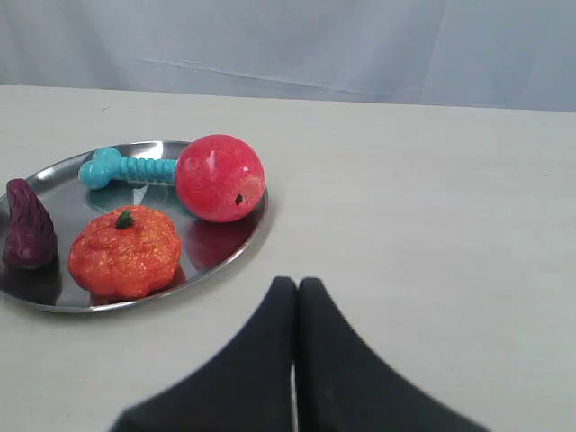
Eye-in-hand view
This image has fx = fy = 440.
Q: Depth check: which is nearer the camera, the plate seen at [236, 249] or the surface at [346, 32]?
A: Between the plate seen at [236, 249] and the surface at [346, 32], the lens is nearest to the plate seen at [236, 249].
Q: Depth check: which is nearer the camera, the surface at [65, 67] or the turquoise bone seen at [127, 167]?
A: Between the surface at [65, 67] and the turquoise bone seen at [127, 167], the lens is nearest to the turquoise bone seen at [127, 167].
Q: Depth check: which is nearer the camera, the surface at [281, 94] or the surface at [58, 394]?
A: Between the surface at [281, 94] and the surface at [58, 394], the lens is nearest to the surface at [58, 394].
Q: Depth check: which is nearer the camera, the surface at [445, 403] or the surface at [409, 297]?
A: Between the surface at [445, 403] and the surface at [409, 297], the lens is nearest to the surface at [445, 403].
Q: What depth does the camera see the surface at [499, 160] at?
A: The camera sees the surface at [499, 160] at a depth of 0.520 m.
